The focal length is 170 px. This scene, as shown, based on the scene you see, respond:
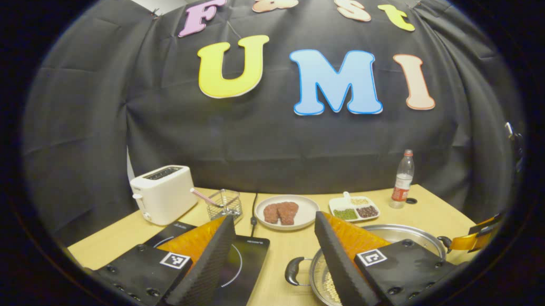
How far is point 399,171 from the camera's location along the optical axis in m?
0.441

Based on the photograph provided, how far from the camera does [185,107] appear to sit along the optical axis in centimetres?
68.0

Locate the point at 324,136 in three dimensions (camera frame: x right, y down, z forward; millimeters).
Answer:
(197, -69, 613)

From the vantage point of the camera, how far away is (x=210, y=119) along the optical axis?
678 mm

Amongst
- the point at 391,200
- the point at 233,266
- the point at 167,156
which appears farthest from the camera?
the point at 167,156

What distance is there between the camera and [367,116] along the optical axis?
0.565 m

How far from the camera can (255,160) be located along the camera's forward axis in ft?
2.241

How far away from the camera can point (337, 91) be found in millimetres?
575

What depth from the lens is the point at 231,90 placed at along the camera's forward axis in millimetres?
640

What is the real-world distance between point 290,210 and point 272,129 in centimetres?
34.5

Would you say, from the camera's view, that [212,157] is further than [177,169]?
Yes

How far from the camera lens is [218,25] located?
0.587m

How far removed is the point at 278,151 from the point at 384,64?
25.27 inches

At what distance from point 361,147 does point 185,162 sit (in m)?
0.789

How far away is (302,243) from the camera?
1.235 ft

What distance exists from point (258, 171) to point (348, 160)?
1.200 ft

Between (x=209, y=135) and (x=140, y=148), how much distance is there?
49.7 centimetres

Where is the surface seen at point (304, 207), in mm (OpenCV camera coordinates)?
(111, 217, 555)

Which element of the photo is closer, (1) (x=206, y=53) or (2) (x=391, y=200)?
(2) (x=391, y=200)

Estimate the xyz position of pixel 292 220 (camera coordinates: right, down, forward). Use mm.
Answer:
(62, 235, 476)

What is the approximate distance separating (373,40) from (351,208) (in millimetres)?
806

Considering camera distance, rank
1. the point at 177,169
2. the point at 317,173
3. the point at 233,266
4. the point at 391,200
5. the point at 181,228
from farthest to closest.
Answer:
the point at 317,173
the point at 177,169
the point at 391,200
the point at 181,228
the point at 233,266

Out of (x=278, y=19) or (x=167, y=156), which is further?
(x=167, y=156)
